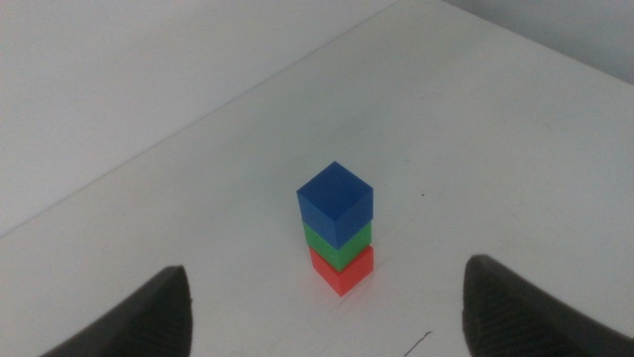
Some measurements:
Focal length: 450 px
**What's the camera depth reading for the spot at 306,57, in cm? Number only.**
81.7

**What's the depth of the spot at 567,246 in this frame, in cm? Number only.**
51.8

**Give an estimate of the distance between the spot at 567,246 and the spot at 42,183. Report lengths in cm. Number only.**
66.7

**What distance is the spot at 17,268 from the camera at, in cm? Number only.**
58.5

